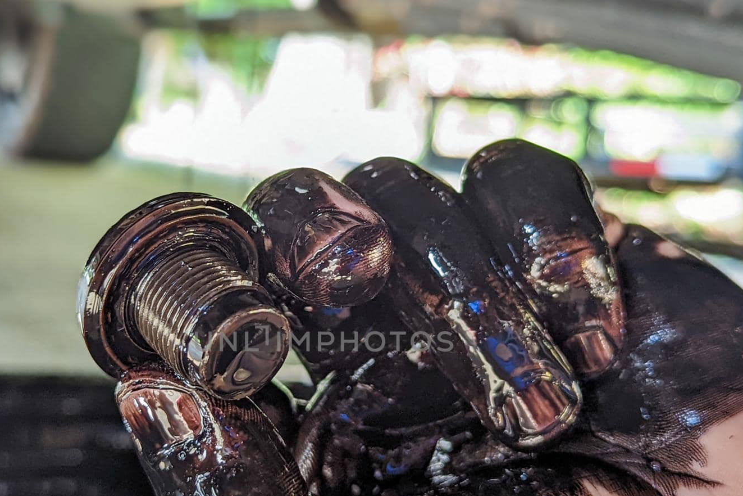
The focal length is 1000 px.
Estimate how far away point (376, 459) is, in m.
0.174
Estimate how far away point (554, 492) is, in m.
0.161
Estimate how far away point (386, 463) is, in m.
0.175
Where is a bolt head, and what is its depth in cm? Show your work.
Pixel: (133, 259)
Endpoints: (85, 342), (212, 196)
Size in pixels = √((212 − 85)² + (342 − 196)²) = 194 px
Physical size ≈ 2.6 cm
Distance = focal length × physical size / size in pixels = 1000 × 2.6 / 194 = 13.4 cm
